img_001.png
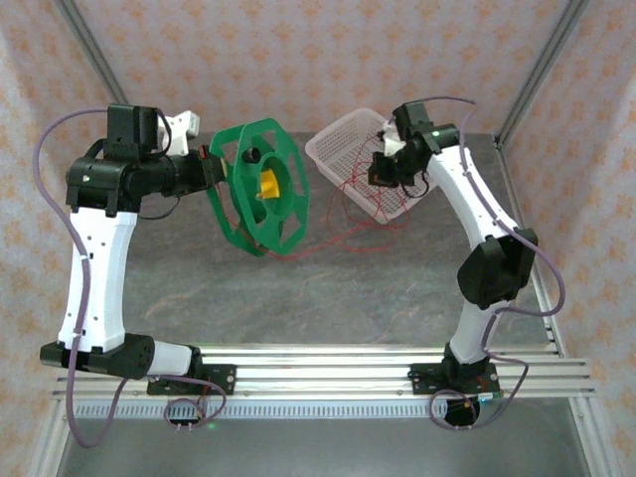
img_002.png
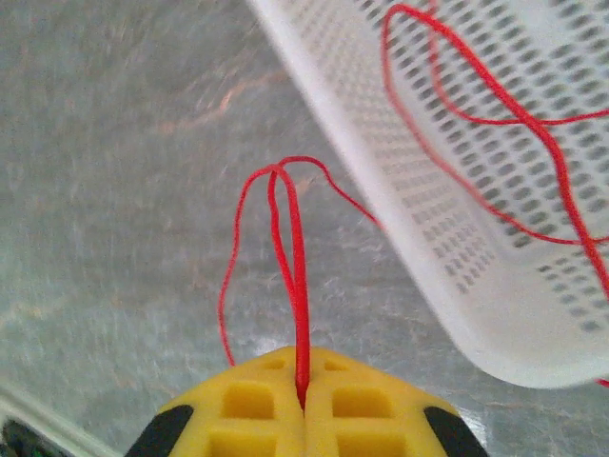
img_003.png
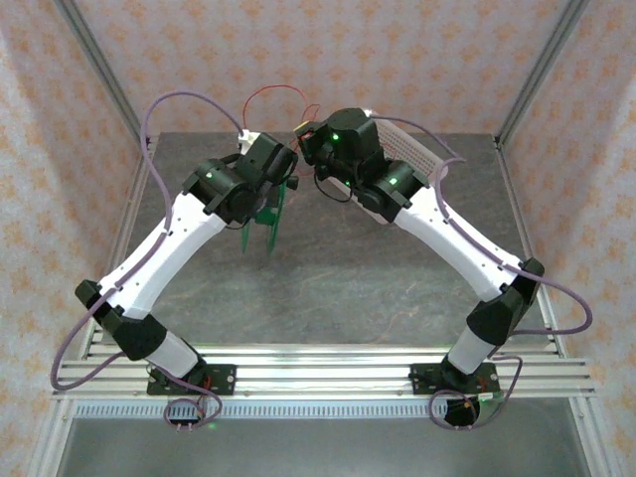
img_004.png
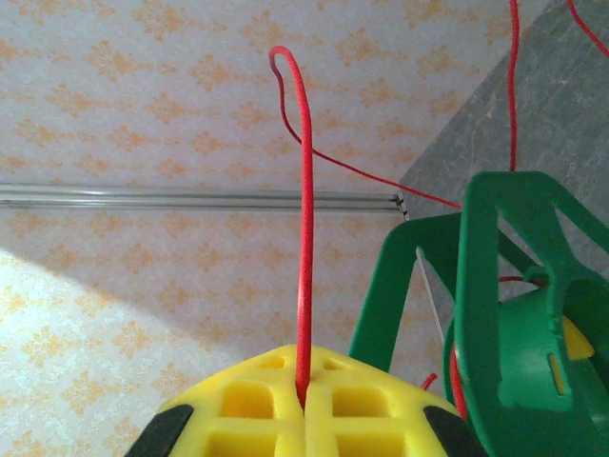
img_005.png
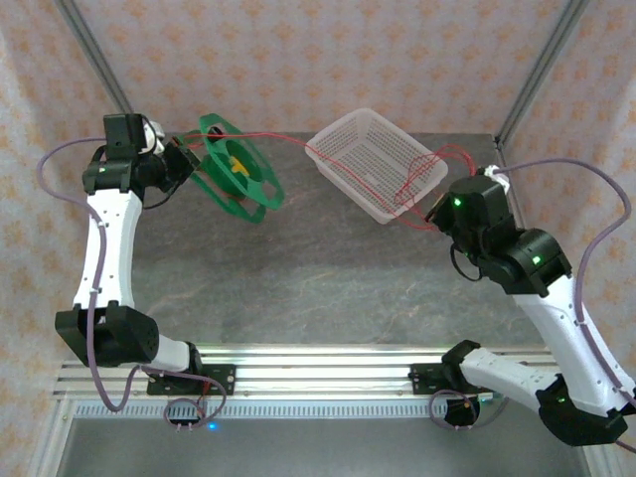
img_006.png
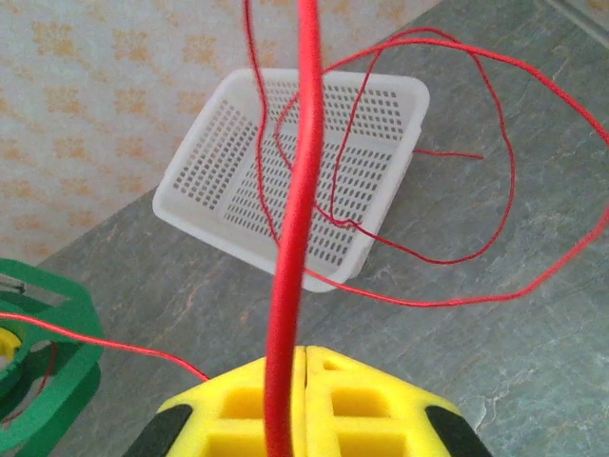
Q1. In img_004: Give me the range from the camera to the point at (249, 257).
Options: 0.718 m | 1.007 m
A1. 0.718 m

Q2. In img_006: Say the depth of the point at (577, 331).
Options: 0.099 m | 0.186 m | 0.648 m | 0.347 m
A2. 0.347 m

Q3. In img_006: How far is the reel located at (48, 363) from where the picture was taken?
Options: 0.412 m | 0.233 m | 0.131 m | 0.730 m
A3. 0.412 m

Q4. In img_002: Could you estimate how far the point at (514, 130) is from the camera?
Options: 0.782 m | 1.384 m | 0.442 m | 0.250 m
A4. 0.250 m

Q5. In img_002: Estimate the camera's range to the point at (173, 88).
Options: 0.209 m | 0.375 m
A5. 0.375 m

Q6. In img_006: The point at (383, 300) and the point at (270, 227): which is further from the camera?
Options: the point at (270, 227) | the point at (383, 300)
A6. the point at (270, 227)

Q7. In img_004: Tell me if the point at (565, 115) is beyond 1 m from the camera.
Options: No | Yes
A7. No

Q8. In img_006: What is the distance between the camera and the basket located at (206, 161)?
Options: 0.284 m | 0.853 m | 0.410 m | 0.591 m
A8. 0.591 m

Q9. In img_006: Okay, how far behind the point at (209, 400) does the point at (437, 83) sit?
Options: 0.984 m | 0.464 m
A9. 0.464 m

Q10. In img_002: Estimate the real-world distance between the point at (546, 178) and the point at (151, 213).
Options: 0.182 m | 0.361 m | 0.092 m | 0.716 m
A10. 0.361 m

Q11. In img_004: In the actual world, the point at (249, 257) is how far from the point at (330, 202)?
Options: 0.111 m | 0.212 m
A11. 0.212 m

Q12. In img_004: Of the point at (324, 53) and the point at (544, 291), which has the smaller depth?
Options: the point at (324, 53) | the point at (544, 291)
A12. the point at (544, 291)

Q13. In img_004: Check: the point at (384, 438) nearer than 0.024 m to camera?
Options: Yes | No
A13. No

